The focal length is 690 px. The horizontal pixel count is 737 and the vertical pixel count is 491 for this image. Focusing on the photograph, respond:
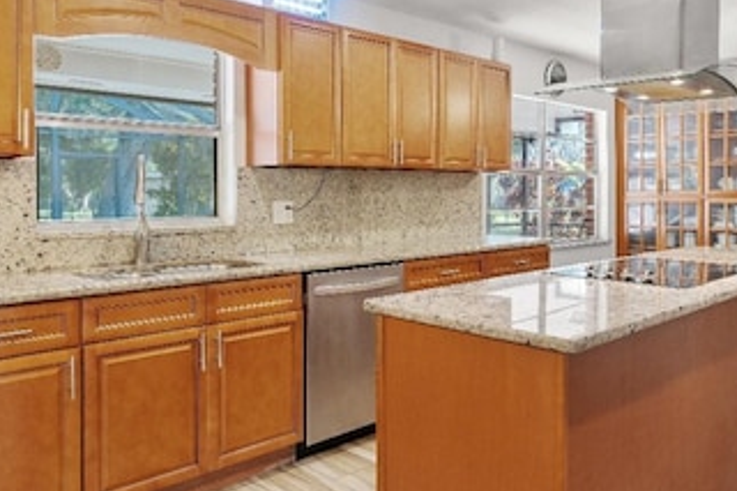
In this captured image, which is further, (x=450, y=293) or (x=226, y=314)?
(x=226, y=314)

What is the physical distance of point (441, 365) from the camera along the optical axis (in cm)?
188

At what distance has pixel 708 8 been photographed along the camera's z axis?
101 inches

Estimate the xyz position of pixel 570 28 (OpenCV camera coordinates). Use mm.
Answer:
(1461, -1568, 4735)

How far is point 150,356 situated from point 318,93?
1.54 meters

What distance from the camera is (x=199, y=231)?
343 cm

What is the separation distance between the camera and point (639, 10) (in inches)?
101

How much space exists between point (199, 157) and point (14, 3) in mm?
1180

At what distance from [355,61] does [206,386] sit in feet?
5.95

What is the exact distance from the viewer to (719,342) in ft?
7.49

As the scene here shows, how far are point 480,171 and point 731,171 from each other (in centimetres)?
248

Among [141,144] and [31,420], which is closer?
[31,420]

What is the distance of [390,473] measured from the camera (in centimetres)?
207

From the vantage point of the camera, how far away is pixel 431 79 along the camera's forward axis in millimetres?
3982

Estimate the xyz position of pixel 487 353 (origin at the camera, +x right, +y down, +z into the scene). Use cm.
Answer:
(31, 27, 176)

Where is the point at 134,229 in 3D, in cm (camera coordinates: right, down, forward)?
(-106, -9, 325)

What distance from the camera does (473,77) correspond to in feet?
13.9

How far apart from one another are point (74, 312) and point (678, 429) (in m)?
2.01

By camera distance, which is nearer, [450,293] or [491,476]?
[491,476]

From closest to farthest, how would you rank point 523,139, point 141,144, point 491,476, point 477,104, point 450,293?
point 491,476
point 450,293
point 141,144
point 477,104
point 523,139

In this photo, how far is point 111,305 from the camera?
2.54m

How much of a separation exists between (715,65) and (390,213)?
2181 millimetres

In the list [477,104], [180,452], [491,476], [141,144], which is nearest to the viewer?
[491,476]
